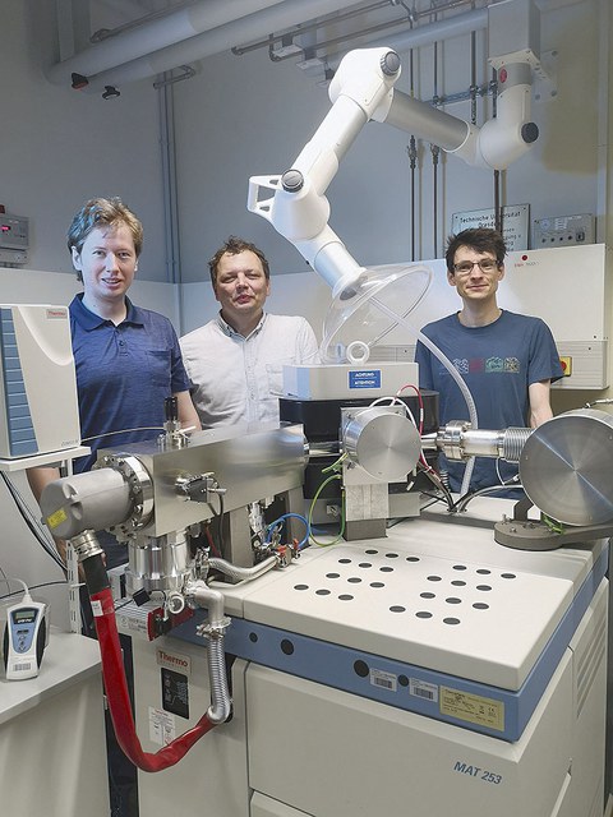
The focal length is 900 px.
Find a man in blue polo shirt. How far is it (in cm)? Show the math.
Position in the image: (118, 346)
Opposite edges: (113, 198), (125, 558)
Size in pixels = √((125 - 113)² + (558 - 198)²) = 360 px
Physical size ≈ 91.4 cm
Distance = focal length × physical size / size in pixels = 900 × 91.4 / 360 = 228.5 cm
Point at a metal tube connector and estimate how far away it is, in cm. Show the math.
Position in the image: (480, 442)
Opposite edges: (424, 446), (524, 443)
Size in pixels = √((524 - 424)² + (446 - 443)²) = 100 px
Physical size ≈ 20.8 cm
Distance = focal length × physical size / size in pixels = 900 × 20.8 / 100 = 187.2 cm
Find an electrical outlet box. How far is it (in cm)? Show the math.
Position in the image: (563, 230)
Opposite edges: (533, 235), (593, 226)
Size in pixels = √((593 - 533)² + (235 - 226)²) = 61 px
Physical size ≈ 20.7 cm
Distance = focal length × physical size / size in pixels = 900 × 20.7 / 61 = 305.4 cm
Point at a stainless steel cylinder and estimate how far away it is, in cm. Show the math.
Position in the image: (86, 502)
Opposite edges: (42, 513), (130, 492)
Size in pixels = √((130 - 42)² + (513 - 492)²) = 90 px
Physical size ≈ 15.0 cm
Distance = focal length × physical size / size in pixels = 900 × 15.0 / 90 = 150.0 cm
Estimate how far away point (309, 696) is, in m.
1.556
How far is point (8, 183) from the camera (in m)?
3.351
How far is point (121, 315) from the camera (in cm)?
236.2
